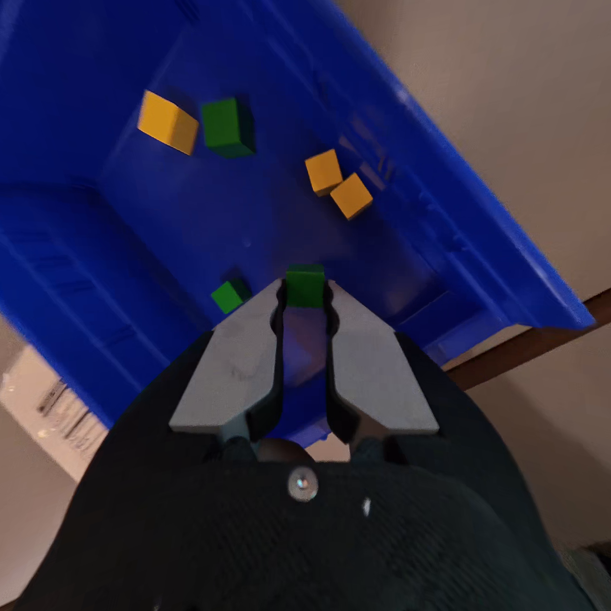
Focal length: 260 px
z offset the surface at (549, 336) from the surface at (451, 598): 14.0 cm
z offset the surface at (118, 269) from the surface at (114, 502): 16.6 cm
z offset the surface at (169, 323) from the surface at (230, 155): 3.1 cm
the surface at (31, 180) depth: 18.9 cm
